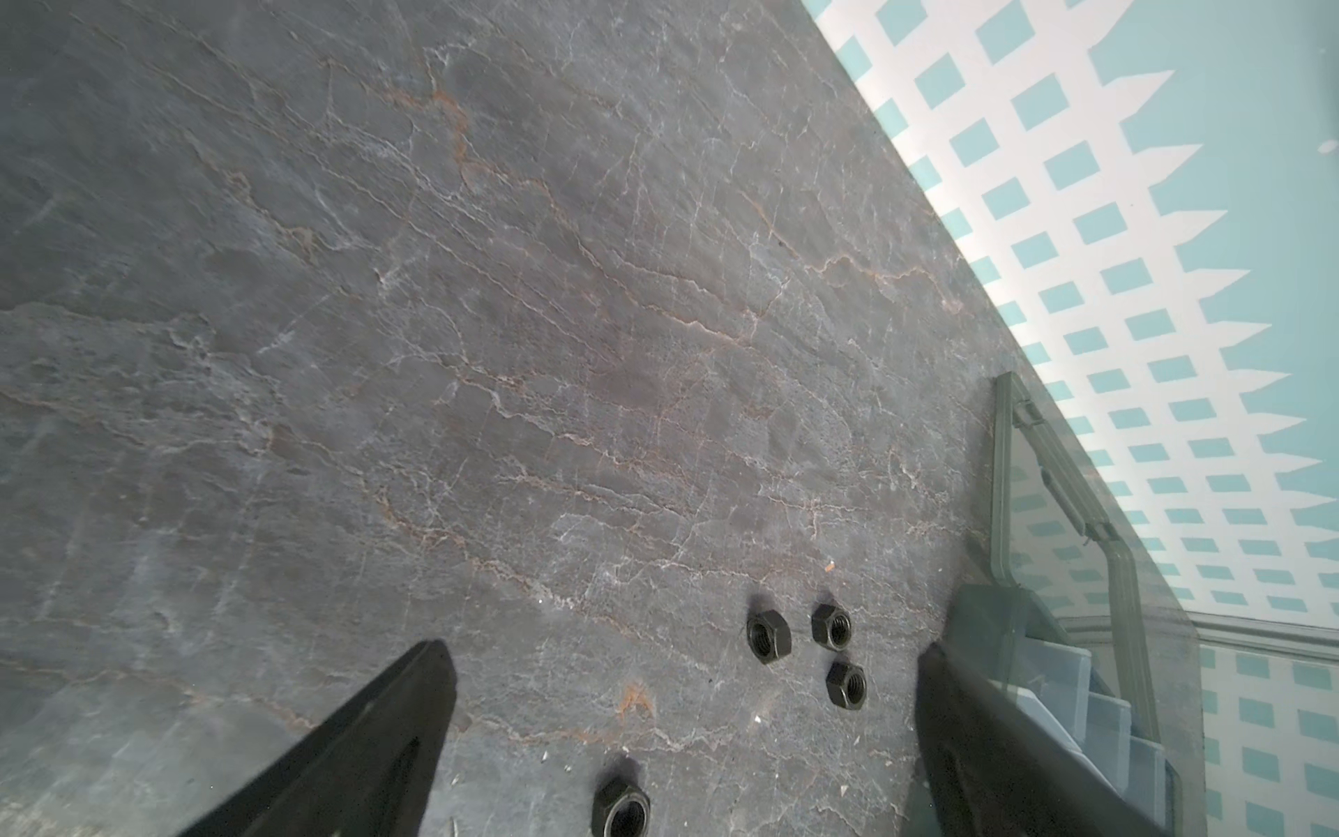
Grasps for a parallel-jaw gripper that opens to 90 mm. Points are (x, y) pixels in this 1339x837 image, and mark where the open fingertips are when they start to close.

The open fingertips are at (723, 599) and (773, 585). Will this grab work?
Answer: No

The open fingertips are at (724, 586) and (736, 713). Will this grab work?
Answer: No

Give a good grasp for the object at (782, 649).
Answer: [[720, 640], [796, 631]]

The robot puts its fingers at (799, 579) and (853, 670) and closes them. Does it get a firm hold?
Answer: No

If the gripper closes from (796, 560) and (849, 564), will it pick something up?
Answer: No

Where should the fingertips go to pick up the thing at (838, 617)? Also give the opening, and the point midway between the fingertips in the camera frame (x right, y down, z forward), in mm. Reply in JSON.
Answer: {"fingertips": [[789, 635], [860, 618]], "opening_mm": 61, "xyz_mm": [86, 120, 272]}

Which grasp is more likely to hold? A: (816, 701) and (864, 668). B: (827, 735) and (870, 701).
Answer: A

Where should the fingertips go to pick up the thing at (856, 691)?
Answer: [[804, 711], [872, 650]]

